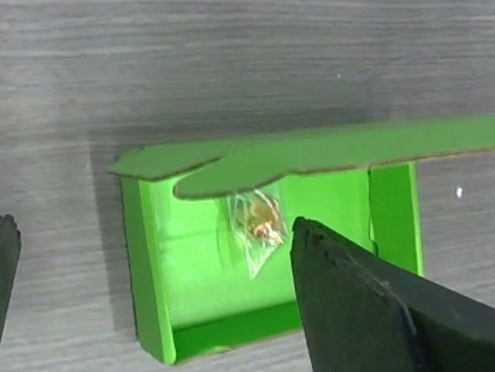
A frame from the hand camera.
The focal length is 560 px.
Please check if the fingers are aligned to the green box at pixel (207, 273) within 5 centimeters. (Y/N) N
